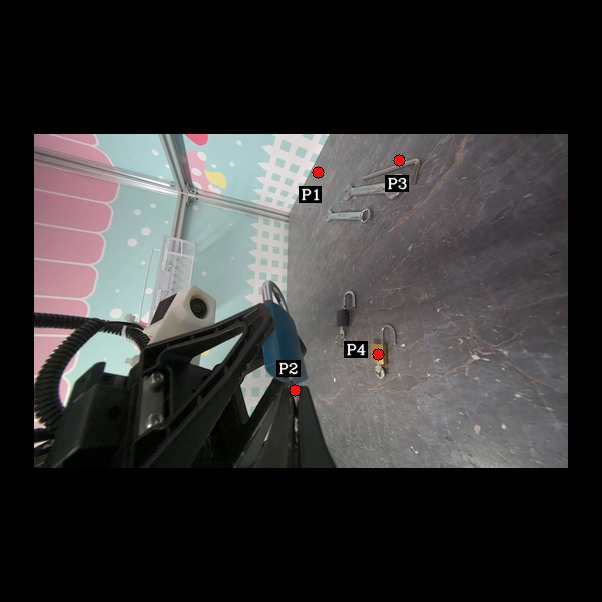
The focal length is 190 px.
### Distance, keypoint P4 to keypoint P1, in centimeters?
Straight line: 48.2cm.

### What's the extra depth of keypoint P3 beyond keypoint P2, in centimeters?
That's about 17.0cm.

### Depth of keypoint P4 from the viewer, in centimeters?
It's roughly 25.2cm from the lens.

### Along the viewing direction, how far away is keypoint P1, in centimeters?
The camera is 52.3cm from keypoint P1.

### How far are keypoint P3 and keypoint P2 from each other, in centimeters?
approx 31.0cm

